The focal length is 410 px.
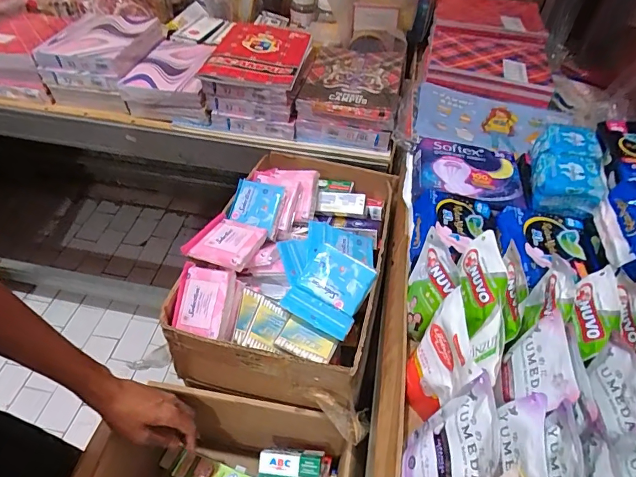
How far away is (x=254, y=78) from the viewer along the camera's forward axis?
0.739m

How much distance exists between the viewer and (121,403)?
1.652 feet

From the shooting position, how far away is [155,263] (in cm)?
152.3

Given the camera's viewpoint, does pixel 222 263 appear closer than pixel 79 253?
Yes

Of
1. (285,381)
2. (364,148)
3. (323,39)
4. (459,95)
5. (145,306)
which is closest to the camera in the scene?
(285,381)

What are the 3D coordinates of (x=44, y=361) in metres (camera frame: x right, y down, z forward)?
(-0.310, 0.140, 0.465)

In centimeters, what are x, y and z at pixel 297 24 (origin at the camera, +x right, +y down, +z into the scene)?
(-5.1, -53.0, 101.5)

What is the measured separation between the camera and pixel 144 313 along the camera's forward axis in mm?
1391

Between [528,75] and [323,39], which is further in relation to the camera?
[323,39]

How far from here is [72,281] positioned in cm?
130.4

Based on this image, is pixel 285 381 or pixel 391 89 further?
pixel 391 89

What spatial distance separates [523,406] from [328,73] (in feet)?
2.339

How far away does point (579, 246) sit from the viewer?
52.6 cm

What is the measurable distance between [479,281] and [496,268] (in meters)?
0.025

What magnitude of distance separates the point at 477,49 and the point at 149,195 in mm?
1393

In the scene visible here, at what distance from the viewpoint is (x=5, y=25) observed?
879 mm

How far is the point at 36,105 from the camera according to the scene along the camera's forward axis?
830 mm

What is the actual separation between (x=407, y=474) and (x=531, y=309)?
23.8 centimetres

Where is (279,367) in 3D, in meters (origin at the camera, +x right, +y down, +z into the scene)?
(-0.049, 0.162, 0.517)

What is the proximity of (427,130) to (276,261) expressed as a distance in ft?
1.230

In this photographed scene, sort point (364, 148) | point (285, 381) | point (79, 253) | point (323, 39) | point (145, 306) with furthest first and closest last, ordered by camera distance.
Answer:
point (79, 253), point (145, 306), point (323, 39), point (364, 148), point (285, 381)

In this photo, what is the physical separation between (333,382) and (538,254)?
0.304 metres

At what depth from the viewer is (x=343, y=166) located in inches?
29.92
